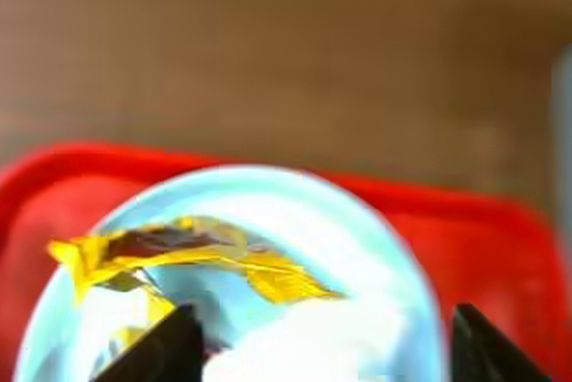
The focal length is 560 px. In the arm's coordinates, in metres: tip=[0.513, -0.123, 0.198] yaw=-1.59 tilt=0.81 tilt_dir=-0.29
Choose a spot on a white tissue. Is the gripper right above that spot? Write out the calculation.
White tissue: pixel (305, 350)
Going straight down, the gripper lands at: (230, 322)
Error right in the image ≈ 0.031 m
Error up in the image ≈ -0.010 m
Image right, in the arm's axes = (cos(yaw), sin(yaw)) = (cos(-1.59), sin(-1.59)) = (-0.019, -1.000)
Image up, in the arm's axes = (-sin(yaw), cos(yaw)) = (1.000, -0.019)
Move = error right × image right + error up × image up = 0.031 × (-0.019, -1.000) + (-0.010) × (1.000, -0.019) = (-0.011, -0.031) m
New position = tip + move = (0.513, -0.123) + (-0.011, -0.031) = (0.502, -0.154) m
Distance to move = √((-0.011)² + (-0.031)²) = 0.033 m
Lined up (within 0.02 m)? 0.033 ≥ 0.02, so no
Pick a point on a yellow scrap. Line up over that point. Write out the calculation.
Yellow scrap: pixel (192, 254)
Going straight down, the gripper lands at: (230, 322)
Error right in the image ≈ -0.018 m
Error up in the image ≈ 0.026 m
Image right, in the arm's axes = (cos(yaw), sin(yaw)) = (cos(-1.59), sin(-1.59)) = (-0.019, -1.000)
Image up, in the arm's axes = (-sin(yaw), cos(yaw)) = (1.000, -0.019)
Move = error right × image right + error up × image up = -0.018 × (-0.019, -1.000) + 0.026 × (1.000, -0.019) = (0.026, 0.018) m
New position = tip + move = (0.513, -0.123) + (0.026, 0.018) = (0.539, -0.105) m
Distance to move = √(0.026² + 0.018²) = 0.032 m
Lined up already (within 0.02 m)? 0.032 ≥ 0.02, so no
